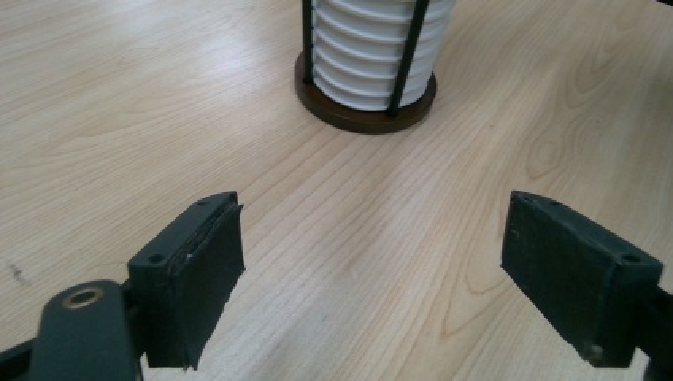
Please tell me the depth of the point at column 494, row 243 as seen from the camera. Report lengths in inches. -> 8 in
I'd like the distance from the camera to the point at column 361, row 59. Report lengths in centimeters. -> 20 cm
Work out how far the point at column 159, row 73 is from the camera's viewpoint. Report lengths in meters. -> 0.25 m
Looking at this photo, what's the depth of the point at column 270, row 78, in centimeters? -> 26 cm
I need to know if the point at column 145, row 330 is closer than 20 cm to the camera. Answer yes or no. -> yes
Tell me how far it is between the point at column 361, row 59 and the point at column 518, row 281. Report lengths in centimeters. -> 15 cm
